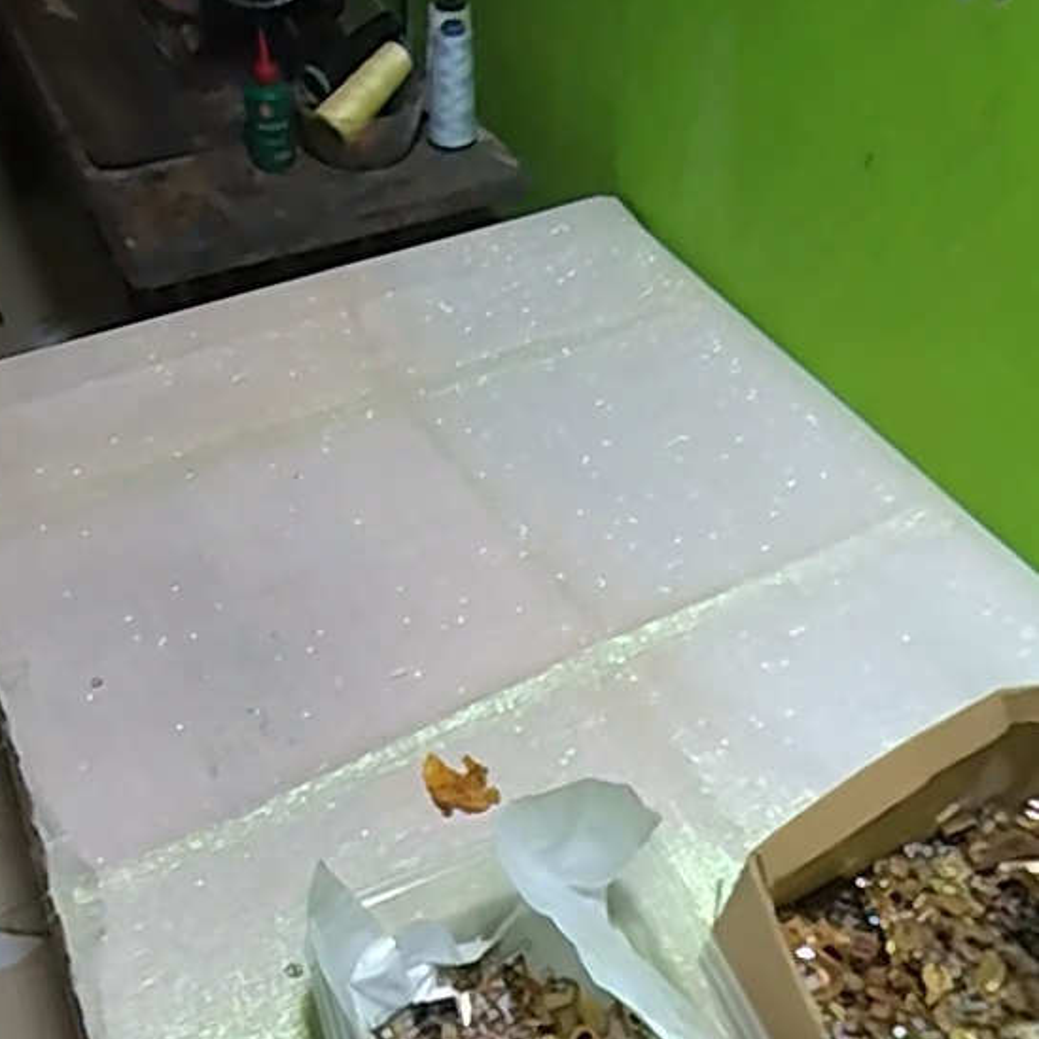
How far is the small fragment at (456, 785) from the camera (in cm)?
57.9
